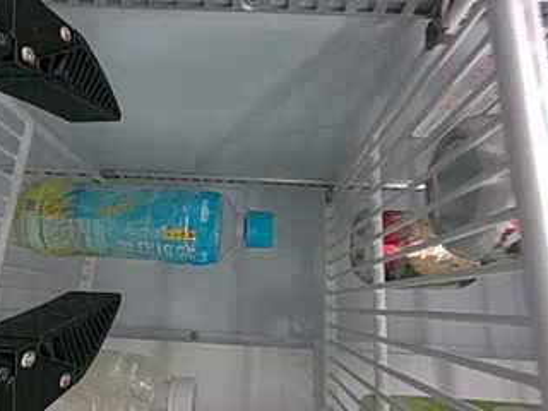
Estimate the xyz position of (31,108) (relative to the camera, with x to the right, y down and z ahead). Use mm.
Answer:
(-197, -79, 287)

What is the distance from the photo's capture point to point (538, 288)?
0.107m

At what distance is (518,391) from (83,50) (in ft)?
1.681

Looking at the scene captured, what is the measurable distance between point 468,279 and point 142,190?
0.886ft

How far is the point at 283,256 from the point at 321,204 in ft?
0.262

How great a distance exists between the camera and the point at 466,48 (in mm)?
214

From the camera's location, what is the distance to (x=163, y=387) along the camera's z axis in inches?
10.63

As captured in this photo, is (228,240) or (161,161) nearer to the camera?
(228,240)

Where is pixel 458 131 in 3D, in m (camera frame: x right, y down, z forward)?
(0.083, -0.034, 0.175)

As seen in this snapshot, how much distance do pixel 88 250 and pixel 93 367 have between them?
0.087 m

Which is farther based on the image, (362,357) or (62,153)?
(62,153)

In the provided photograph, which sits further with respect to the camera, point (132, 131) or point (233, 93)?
point (132, 131)

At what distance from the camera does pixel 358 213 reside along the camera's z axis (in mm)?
335

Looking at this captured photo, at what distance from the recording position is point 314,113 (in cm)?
29.3

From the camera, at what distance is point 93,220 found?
0.276 metres

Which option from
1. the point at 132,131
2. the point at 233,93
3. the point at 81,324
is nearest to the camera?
the point at 81,324

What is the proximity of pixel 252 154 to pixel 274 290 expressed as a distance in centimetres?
17.4

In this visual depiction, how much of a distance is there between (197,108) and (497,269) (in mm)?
228

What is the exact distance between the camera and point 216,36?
0.207 meters

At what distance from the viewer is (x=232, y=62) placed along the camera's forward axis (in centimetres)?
22.9

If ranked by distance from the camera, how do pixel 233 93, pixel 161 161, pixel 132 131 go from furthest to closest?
pixel 161 161 → pixel 132 131 → pixel 233 93

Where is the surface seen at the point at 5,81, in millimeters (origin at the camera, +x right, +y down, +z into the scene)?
(-94, -44, 124)

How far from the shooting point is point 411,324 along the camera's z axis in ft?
1.503
